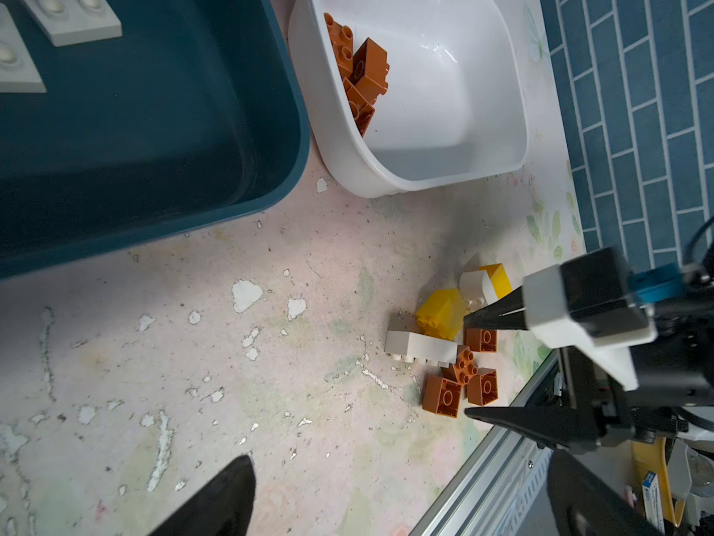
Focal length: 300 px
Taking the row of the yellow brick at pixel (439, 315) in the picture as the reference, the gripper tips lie below it.
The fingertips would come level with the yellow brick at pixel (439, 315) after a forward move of 179 millimetres.
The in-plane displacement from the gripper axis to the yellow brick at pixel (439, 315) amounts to 39 millimetres right and 58 millimetres down.
